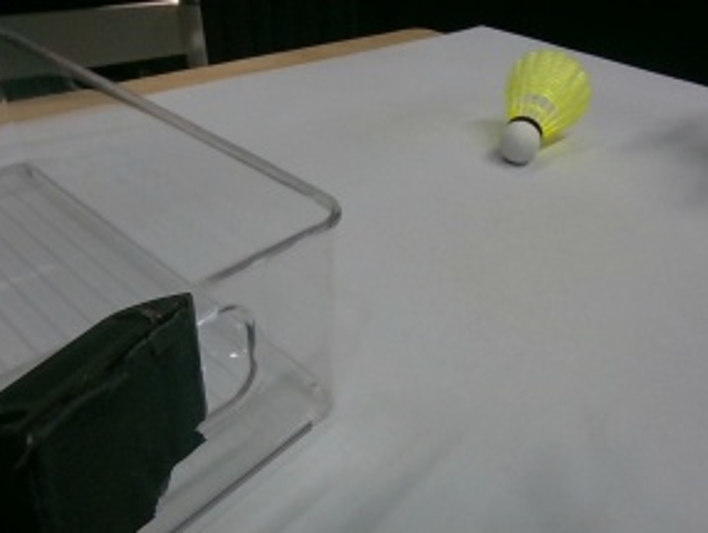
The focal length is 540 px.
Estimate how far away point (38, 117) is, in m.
0.27
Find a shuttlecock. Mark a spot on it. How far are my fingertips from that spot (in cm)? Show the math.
Where the fingertips would meet: at (461, 333), depth ~ 11.4 cm
Shuttlecock: at (548, 83), depth ~ 37.0 cm
Ahead = object depth - fingertip depth = 37.0 - 11.4 = 25.6 cm
Right of the fingertips ~ 8.2 cm
Down from the fingertips ~ -15.6 cm
Total distance = sqrt(ahead**2 + right**2 + down**2) = sqrt(25.6**2 + 8.2**2 + (-15.6)**2) = 31.1 cm
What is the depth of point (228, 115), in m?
0.38
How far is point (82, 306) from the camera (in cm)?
21.8
